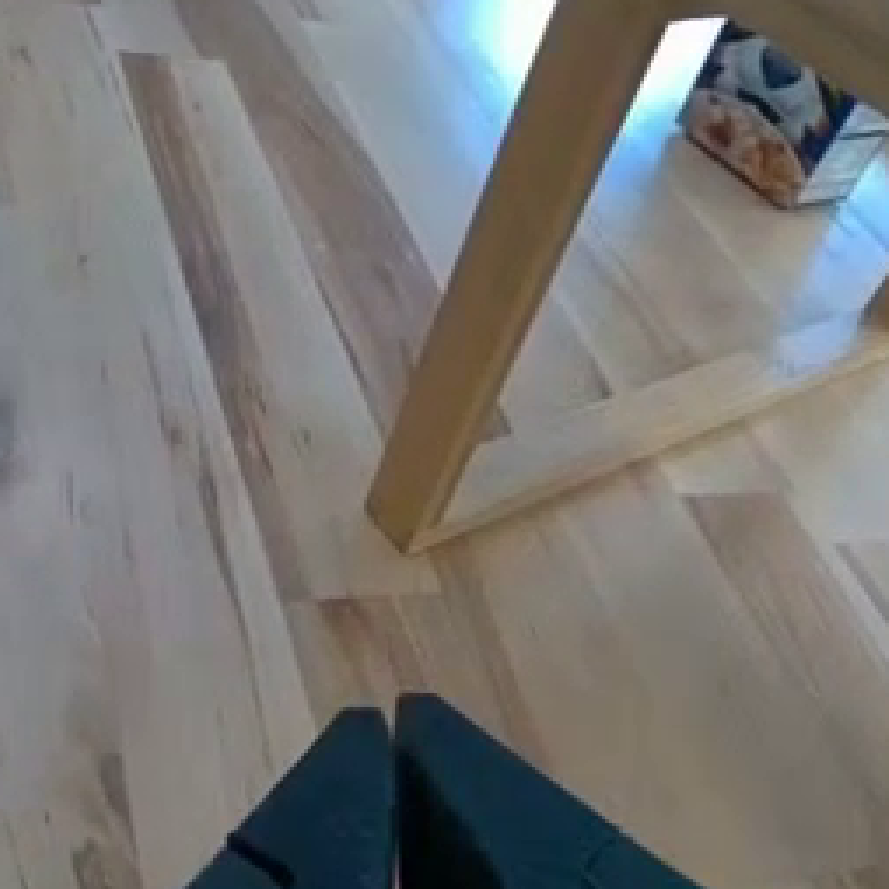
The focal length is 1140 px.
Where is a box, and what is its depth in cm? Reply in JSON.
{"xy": [785, 127], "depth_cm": 47.4}
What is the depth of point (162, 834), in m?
0.230
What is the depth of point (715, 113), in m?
0.498
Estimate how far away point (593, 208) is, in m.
0.449
